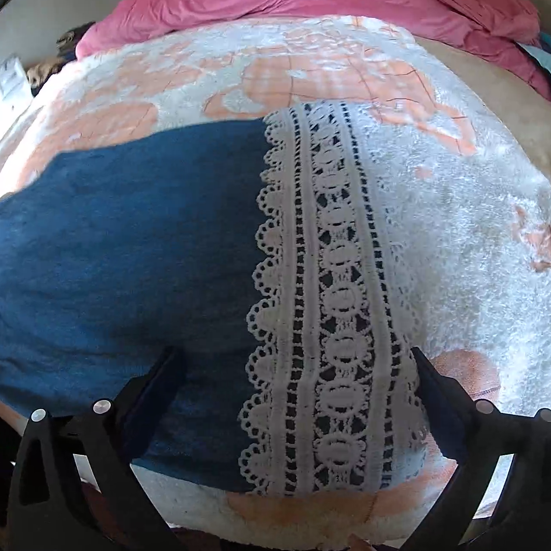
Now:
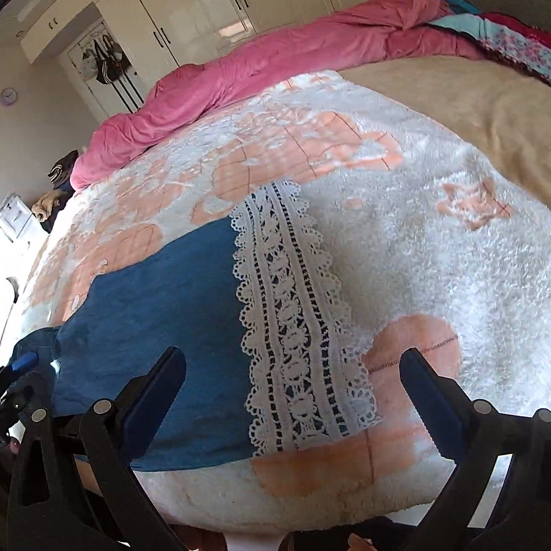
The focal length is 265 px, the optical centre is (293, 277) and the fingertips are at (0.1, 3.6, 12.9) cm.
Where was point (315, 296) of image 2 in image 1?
[387, 289]
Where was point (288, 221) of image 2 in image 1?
[357, 160]
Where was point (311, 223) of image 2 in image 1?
[389, 178]
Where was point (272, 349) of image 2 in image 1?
[302, 346]
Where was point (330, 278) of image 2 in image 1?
[405, 268]
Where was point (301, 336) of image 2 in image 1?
[360, 347]
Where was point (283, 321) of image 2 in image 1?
[331, 309]
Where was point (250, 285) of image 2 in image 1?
[281, 229]
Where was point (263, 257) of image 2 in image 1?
[311, 194]
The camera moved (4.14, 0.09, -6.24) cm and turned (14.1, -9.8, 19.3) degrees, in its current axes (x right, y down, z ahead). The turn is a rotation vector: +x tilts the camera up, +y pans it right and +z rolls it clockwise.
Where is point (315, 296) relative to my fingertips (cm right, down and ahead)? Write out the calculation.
Same point in image 1: (387, 289)
Lens distortion: small
With the camera's turn undone = (387, 289) rotated by (-14.1, 9.8, -19.3) degrees = (455, 315)
Shift in x = 455 − 315 = 140 px
Pixels from centre = 455 − 293 = 162 px
Depth = (focal length × move right − pixels from centre × move ahead) / shift = (265 × 4.14 − 162 × (-6.24)) / 140 = (1097.1 − (-1010.88)) / 140 = 2107.98 / 140 = 15.1 cm
Right of the camera = (x − centre x) × depth / focal length = (315 − 293) × 15.1 / 265 = 1.3 cm
Down from the camera = (y − centre y) × depth / focal length = (296 − 277) × 15.1 / 265 = 1.1 cm
Offset = (right, down, depth) − fingertips = (1.3, 1.1, 15.1) − (0.1, 3.6, 12.9) = (1.2, -2.5, 2.2) cm
Would the fingertips close on that exact spot? no
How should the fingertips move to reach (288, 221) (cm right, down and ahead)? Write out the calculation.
Same point in image 1: (357, 160)
Lens distortion: large, but it mostly cancels out here
With the camera's turn undone = (357, 160) rotated by (-14.1, 9.8, -19.3) degrees = (368, 206)
Shift in x = 368 − 288 = 80 px
Pixels from centre = 368 − 293 = 75 px
Depth = (focal length × move right − pixels from centre × move ahead) / shift = (265 × 4.14 − 75 × (-6.24)) / 80 = (1097.1 − (-468)) / 80 = 1565.1 / 80 = 19.6 cm
Right of the camera = (x − centre x) × depth / focal length = (288 − 293) × 19.6 / 265 = -0.4 cm
Down from the camera = (y − centre y) × depth / focal length = (221 − 277) × 19.6 / 265 = -4.1 cm
Offset = (right, down, depth) − fingertips = (-0.4, -4.1, 19.6) − (0.1, 3.6, 12.9) = (-0.5, -7.7, 6.7) cm
Would the fingertips close on that exact spot? no
